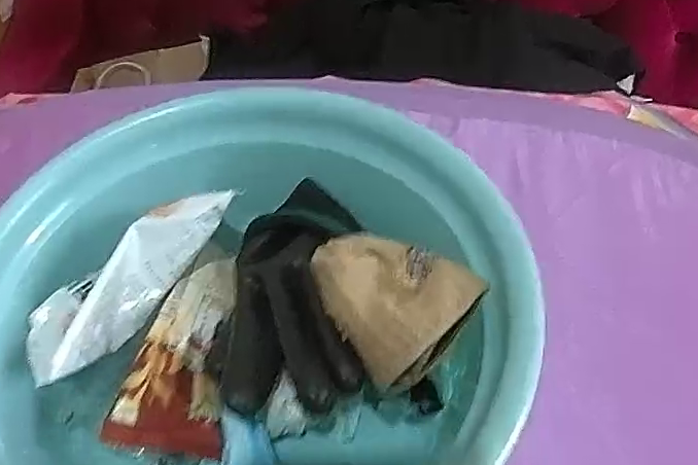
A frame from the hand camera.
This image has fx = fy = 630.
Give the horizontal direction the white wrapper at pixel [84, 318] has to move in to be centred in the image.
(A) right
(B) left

A

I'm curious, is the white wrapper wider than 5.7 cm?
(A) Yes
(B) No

B

